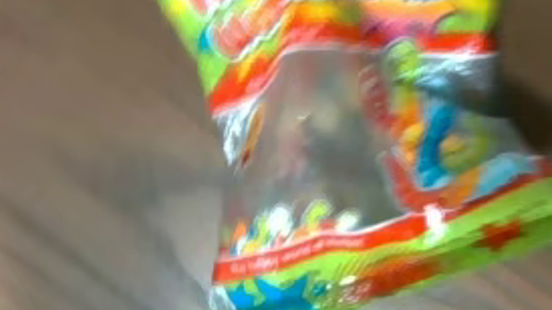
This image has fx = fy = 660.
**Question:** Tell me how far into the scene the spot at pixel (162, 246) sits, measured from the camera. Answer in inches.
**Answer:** Close to 11.2 in.

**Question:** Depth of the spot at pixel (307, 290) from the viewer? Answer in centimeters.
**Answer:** Looks like 22.9 cm.

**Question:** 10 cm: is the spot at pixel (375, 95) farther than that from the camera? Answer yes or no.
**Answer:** Yes.

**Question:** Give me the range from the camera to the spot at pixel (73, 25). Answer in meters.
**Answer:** Estimated at 0.292 m.

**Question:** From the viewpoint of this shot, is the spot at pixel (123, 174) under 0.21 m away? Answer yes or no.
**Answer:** No.

